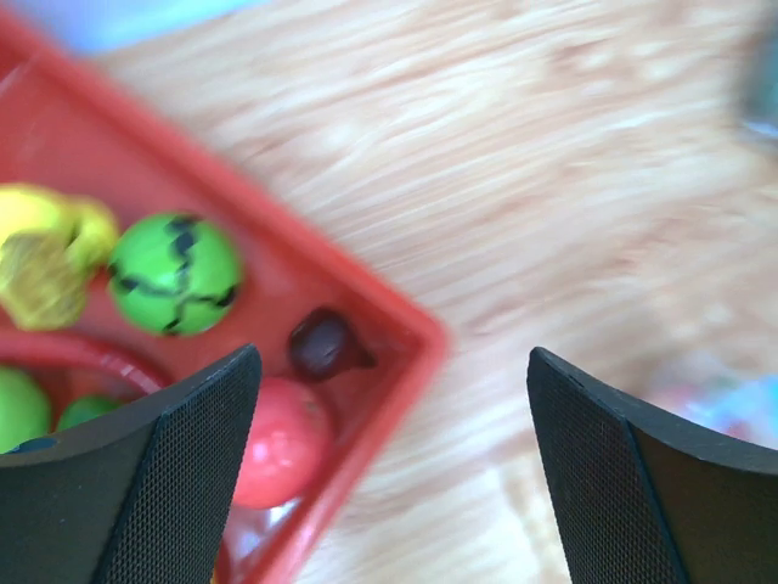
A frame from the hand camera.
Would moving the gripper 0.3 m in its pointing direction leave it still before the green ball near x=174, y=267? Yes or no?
no
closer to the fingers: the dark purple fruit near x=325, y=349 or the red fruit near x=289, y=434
the red fruit
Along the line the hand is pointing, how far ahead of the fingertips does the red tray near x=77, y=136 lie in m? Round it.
0.26 m
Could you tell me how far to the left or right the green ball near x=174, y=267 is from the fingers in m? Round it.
left by 0.13 m
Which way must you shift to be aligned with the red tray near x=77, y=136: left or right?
left
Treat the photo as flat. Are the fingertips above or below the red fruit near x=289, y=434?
above
